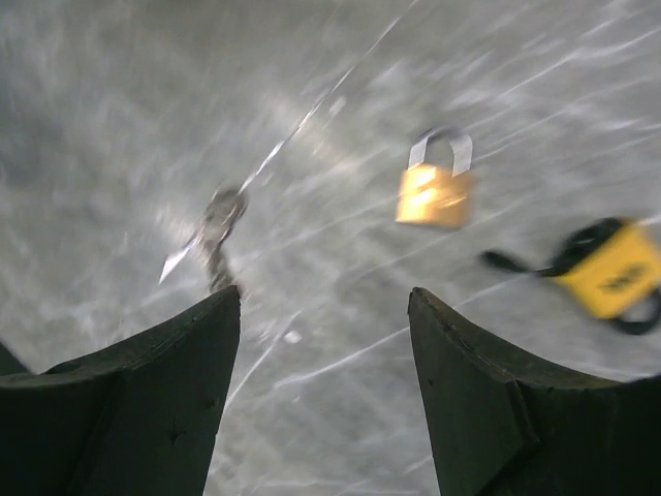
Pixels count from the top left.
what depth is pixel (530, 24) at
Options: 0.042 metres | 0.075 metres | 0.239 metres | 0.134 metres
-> 0.239 metres
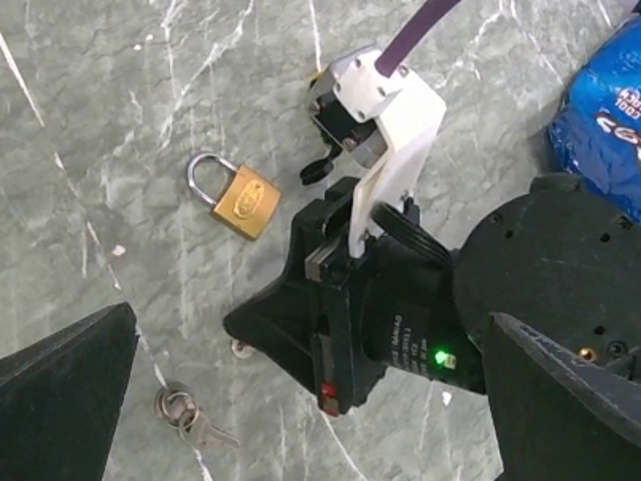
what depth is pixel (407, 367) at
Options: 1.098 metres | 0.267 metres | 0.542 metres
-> 0.267 metres
